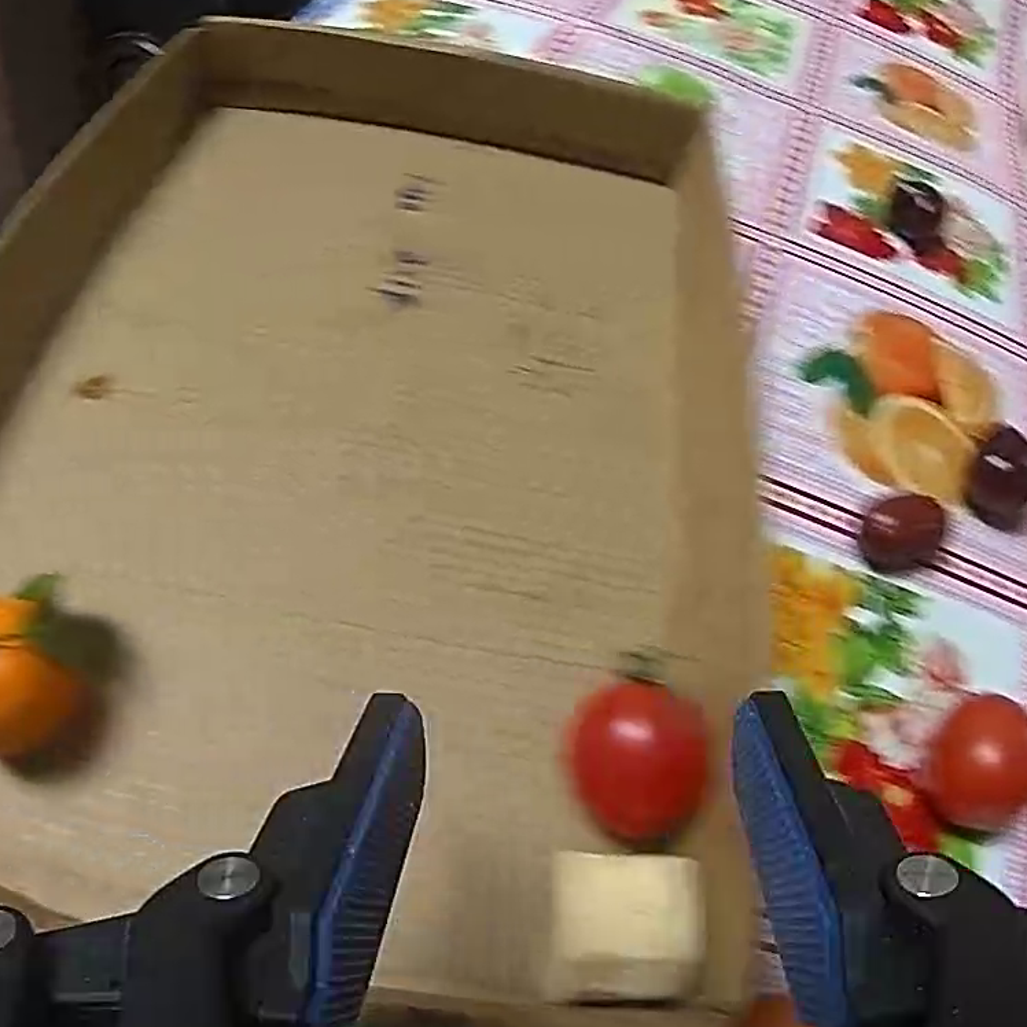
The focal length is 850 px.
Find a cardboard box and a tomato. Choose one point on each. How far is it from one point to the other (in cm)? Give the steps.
Cardboard box: pixel (400, 146), depth ≈ 29.8 cm
Tomato: pixel (636, 759), depth ≈ 16.0 cm
Offset across the image ≈ 20.0 cm
Depth offset = 29.8 − 16.0 = 13.8 cm
Straight-line distance = √(offset across the image² + depth offset²) = √(20.0² + 13.8²) = 24.3 cm
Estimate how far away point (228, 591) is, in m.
0.188
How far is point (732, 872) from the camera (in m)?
0.150
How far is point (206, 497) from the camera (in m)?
0.201
